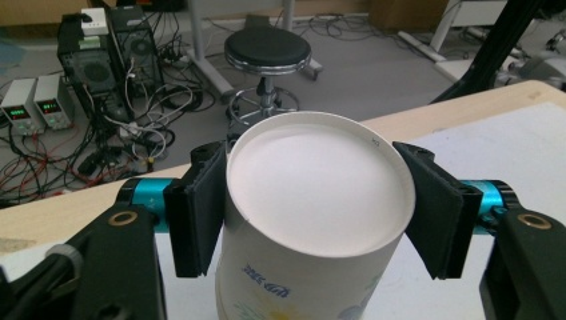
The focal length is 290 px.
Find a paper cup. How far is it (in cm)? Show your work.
Location: (321, 188)
Endpoints: (226, 211), (405, 229)
Apparent span = √((405 − 226)² + (229 − 211)²) = 180 px
Physical span ≈ 4.6 cm
Depth = focal length × physical span / apparent span = 290 × 4.6 / 180 = 7.4 cm
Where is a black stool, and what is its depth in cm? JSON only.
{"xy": [266, 51], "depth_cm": 100.8}
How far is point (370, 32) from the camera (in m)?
2.320
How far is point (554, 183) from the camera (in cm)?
35.2
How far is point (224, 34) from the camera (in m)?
2.093
